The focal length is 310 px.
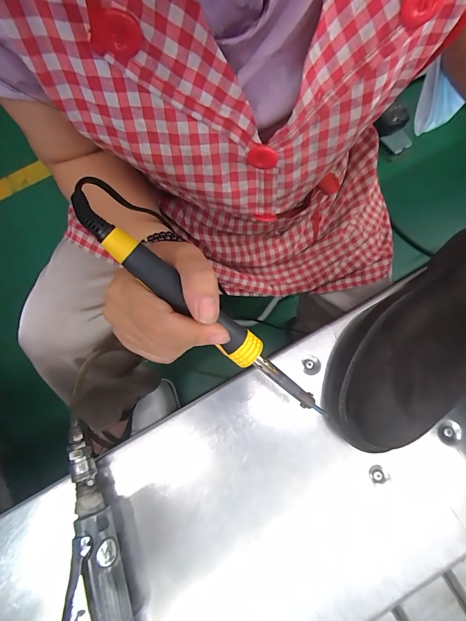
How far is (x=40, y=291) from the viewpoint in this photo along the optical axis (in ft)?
1.327

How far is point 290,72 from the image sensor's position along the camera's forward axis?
22.7cm

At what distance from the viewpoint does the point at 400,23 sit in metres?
0.190

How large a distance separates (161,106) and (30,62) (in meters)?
0.078

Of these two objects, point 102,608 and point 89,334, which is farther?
point 89,334

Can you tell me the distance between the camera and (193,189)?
0.896 feet

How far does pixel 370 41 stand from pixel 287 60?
0.056 metres

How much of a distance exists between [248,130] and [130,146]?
3.58 inches

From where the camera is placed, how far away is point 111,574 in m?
0.273

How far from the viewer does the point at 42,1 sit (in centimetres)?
16.9

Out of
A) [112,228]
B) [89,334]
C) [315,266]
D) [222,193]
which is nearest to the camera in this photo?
[112,228]

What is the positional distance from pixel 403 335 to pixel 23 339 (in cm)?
44.1

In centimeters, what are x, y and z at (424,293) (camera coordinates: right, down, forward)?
(17.9, -1.5, 28.7)

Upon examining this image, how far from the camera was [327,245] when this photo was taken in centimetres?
49.3

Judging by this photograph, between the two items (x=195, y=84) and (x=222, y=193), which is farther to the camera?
(x=222, y=193)

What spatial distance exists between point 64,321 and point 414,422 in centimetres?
40.4

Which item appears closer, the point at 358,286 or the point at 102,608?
the point at 102,608

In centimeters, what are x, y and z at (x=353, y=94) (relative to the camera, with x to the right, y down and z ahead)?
(8.8, -15.8, 22.5)

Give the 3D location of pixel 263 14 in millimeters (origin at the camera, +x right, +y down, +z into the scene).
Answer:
(18, -169, 176)

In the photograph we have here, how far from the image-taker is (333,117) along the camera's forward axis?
0.238 m

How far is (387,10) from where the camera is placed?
0.188 m

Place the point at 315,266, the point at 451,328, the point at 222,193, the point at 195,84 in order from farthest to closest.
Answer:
the point at 315,266 > the point at 222,193 > the point at 451,328 > the point at 195,84

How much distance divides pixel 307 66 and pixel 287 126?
35 mm
